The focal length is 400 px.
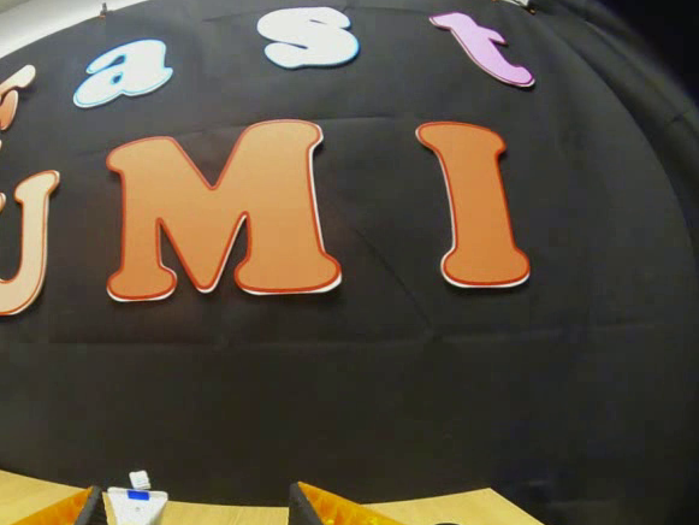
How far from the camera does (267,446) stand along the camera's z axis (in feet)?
1.650

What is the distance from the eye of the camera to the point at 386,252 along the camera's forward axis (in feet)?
1.830

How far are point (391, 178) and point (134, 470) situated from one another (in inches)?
26.61

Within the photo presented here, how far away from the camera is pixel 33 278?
1.747ft

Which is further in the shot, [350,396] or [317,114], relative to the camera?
[317,114]

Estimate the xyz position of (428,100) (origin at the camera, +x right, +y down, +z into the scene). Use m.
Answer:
(0.170, -0.319, 0.625)

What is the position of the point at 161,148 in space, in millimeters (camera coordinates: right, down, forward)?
(-294, -231, 580)

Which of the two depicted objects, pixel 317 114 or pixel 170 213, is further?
pixel 317 114

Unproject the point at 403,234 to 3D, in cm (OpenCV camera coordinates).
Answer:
(8.1, -4.7, 56.5)

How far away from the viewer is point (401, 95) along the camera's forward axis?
626 mm

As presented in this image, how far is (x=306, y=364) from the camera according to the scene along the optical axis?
52.5 cm

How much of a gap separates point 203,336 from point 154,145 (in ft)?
1.255

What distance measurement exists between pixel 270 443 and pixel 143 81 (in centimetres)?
79.5

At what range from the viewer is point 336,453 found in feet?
1.661

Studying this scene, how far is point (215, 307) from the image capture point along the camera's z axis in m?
0.533

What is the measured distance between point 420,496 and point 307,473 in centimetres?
19.3

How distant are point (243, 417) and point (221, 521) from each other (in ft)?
0.605

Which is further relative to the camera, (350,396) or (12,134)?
(12,134)

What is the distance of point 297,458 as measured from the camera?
0.502 metres

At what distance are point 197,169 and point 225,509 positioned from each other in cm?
61.5

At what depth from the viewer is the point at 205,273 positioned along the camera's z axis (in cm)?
53.7
